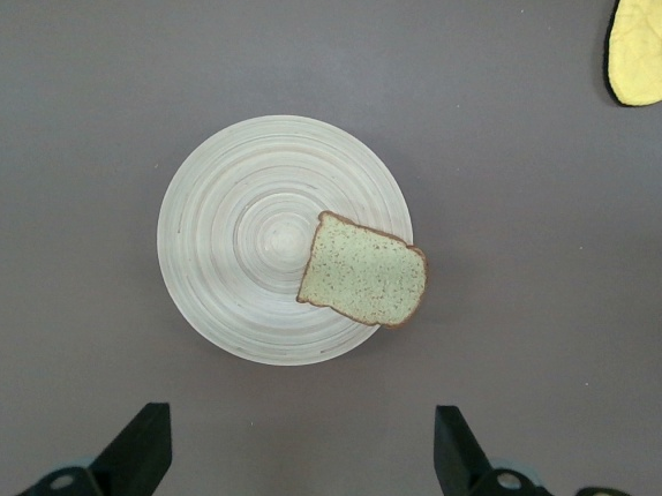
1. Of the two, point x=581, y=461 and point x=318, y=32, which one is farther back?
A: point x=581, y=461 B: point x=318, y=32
A
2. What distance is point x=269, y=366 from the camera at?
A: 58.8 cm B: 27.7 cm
A
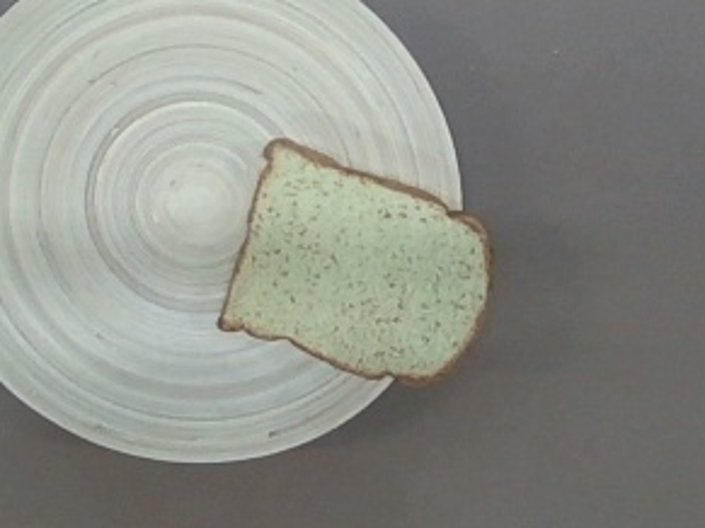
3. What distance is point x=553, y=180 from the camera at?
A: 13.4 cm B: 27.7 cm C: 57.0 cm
C
